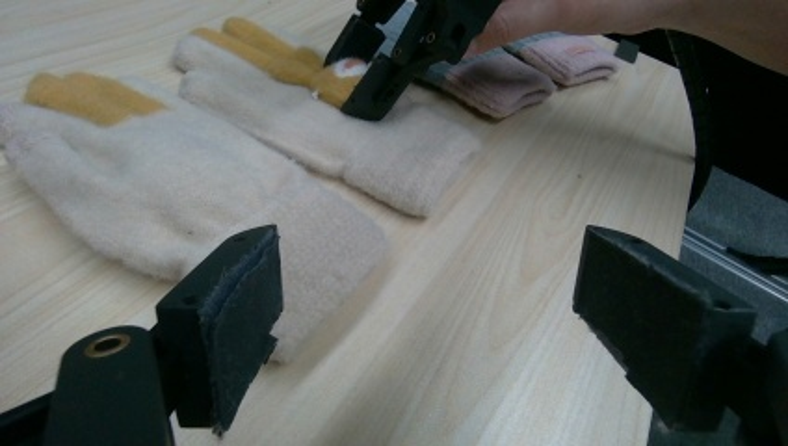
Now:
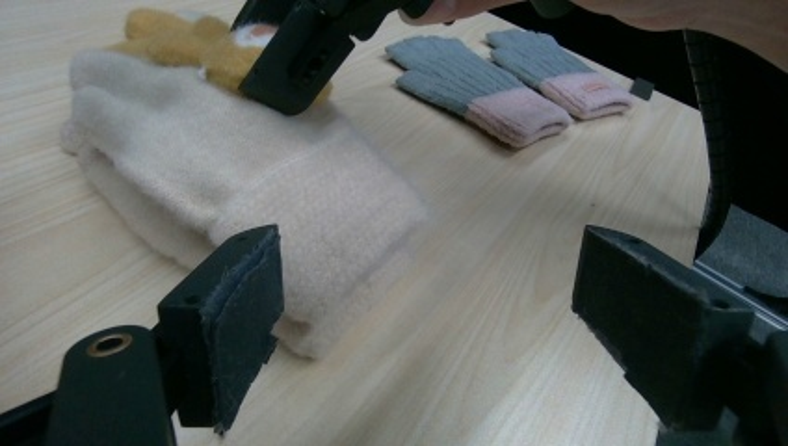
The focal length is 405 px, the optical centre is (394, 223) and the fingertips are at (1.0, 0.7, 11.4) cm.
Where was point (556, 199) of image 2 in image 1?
[541, 171]
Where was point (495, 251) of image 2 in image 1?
[478, 231]
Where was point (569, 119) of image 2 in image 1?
[553, 86]
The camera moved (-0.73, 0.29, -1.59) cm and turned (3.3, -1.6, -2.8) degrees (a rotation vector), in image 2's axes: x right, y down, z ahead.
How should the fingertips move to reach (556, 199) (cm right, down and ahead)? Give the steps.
Match in image 1: (541, 171)
Lens distortion: small
Without the rotation = (541, 171) rotated by (-3.3, 1.6, 2.8) degrees = (555, 202)
Disparity in y = 202 - 199 = 3 px, too small to triangulate
Estimated depth: about 26.8 cm
Right of the camera = (x - centre x) * depth / focal length = (556 - 394) * 26.8 / 405 = 10.7 cm
Down from the camera = (y - centre y) * depth / focal length = (199 - 223) * 26.8 / 405 = -1.6 cm
Offset = (right, down, depth) - fingertips = (10.7, -1.6, 26.8) - (1.0, 0.7, 11.4) = (9.7, -2.3, 15.4) cm
Is that point where the fingertips would close? no
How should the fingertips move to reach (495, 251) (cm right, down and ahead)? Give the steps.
Match in image 1: (478, 231)
Lens distortion: small
Without the rotation = (478, 231) rotated by (-3.3, 1.6, 2.8) degrees = (489, 259)
Disparity in y = 259 - 251 = 8 px, too small to triangulate
Estimated depth: about 22.5 cm
Right of the camera = (x - centre x) * depth / focal length = (495 - 394) * 22.5 / 405 = 5.6 cm
Down from the camera = (y - centre y) * depth / focal length = (251 - 223) * 22.5 / 405 = 1.6 cm
Offset = (right, down, depth) - fingertips = (5.6, 1.6, 22.5) - (1.0, 0.7, 11.4) = (4.6, 0.9, 11.1) cm
Is that point where the fingertips would close? no
